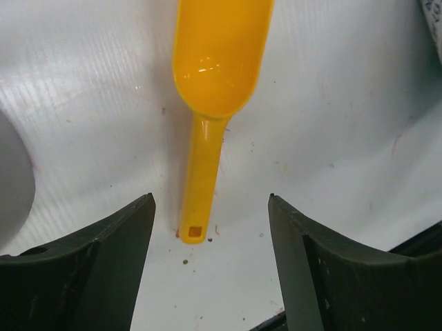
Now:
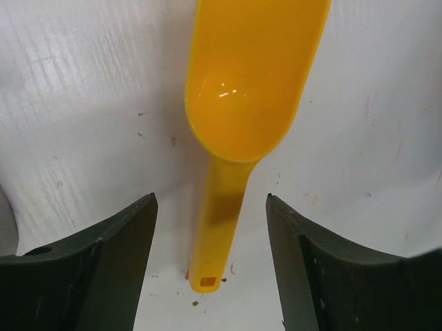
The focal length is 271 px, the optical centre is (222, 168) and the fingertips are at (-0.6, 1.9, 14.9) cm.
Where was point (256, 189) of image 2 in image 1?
[234, 156]
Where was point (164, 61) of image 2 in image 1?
[155, 45]
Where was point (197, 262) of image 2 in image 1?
[185, 212]
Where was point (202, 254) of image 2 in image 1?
[189, 203]
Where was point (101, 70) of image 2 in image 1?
[106, 50]
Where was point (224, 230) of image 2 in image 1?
[207, 179]
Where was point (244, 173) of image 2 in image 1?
[220, 126]
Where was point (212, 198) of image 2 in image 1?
[196, 150]
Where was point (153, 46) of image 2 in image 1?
[146, 32]
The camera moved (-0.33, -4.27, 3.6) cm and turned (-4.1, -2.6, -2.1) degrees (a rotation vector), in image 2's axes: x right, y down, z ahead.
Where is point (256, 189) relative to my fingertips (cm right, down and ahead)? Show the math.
Same point in image 1: (234, 156)
Lens distortion: small
Without the rotation = (234, 156) rotated by (4.1, 2.6, 2.1) degrees = (247, 137)
Disparity in y = 137 - 189 = -52 px
Pixels from centre = 137 - 168 = -31 px
Depth = (focal length × move down - pixels from centre × move ahead) / disparity = (271 × (-4.27) - (-31) × 3.6) / (-52) = (-1157.17 - (-111.6)) / (-52) = -1045.57 / (-52) = 20.1 cm
Right of the camera = (x - centre x) × depth / focal length = (256 - 222) × 20.1 / 271 = 2.5 cm
Down from the camera = (y - centre y) × depth / focal length = (189 - 168) × 20.1 / 271 = 1.6 cm
Offset = (right, down, depth) - fingertips = (2.5, 1.6, 20.1) - (-0.6, 1.9, 14.9) = (3.1, -0.3, 5.2) cm
Between the fingers? no
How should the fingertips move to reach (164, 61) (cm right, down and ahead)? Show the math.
Same point in image 1: (155, 45)
Lens distortion: small
Without the rotation = (155, 45) rotated by (4.1, 2.6, 2.1) degrees = (171, 20)
Disparity in y = 20 - 61 = -41 px
Pixels from centre = 20 - 168 = -148 px
Depth = (focal length × move down - pixels from centre × move ahead) / disparity = (271 × (-4.27) - (-148) × 3.6) / (-41) = (-1157.17 - (-532.8)) / (-41) = -624.37 / (-41) = 15.2 cm
Right of the camera = (x - centre x) × depth / focal length = (164 - 222) × 15.2 / 271 = -3.3 cm
Down from the camera = (y - centre y) × depth / focal length = (61 - 168) × 15.2 / 271 = -6.0 cm
Offset = (right, down, depth) - fingertips = (-3.3, -6.0, 15.2) - (-0.6, 1.9, 14.9) = (-2.7, -7.9, 0.3) cm
Between the fingers? no
